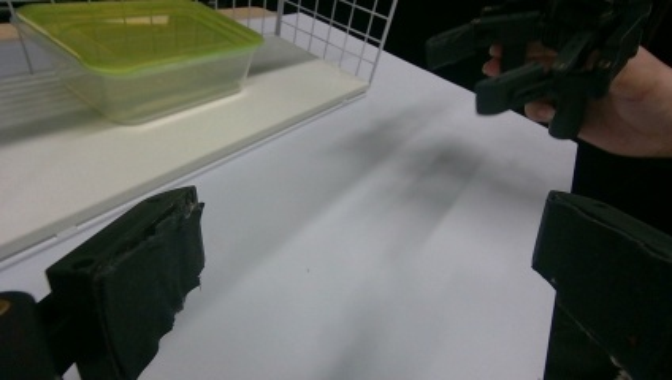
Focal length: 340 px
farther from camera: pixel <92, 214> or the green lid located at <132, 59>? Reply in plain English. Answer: Between pixel <92, 214> and the green lid located at <132, 59>, the greater distance from the camera belongs to the green lid located at <132, 59>.
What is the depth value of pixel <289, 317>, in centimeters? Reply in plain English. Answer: From the lens, pixel <289, 317> is about 18.3cm away.
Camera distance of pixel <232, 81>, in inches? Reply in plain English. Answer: Looking through the camera, pixel <232, 81> is about 12.0in away.
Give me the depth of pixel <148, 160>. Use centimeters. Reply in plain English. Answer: Pixel <148, 160> lies at roughly 22.4cm from the camera.
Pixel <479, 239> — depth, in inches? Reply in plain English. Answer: The distance between the lens and pixel <479, 239> is 10.7in.
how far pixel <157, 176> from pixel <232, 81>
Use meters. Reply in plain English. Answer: Taking depth into account, pixel <157, 176> and pixel <232, 81> are 0.126m apart.
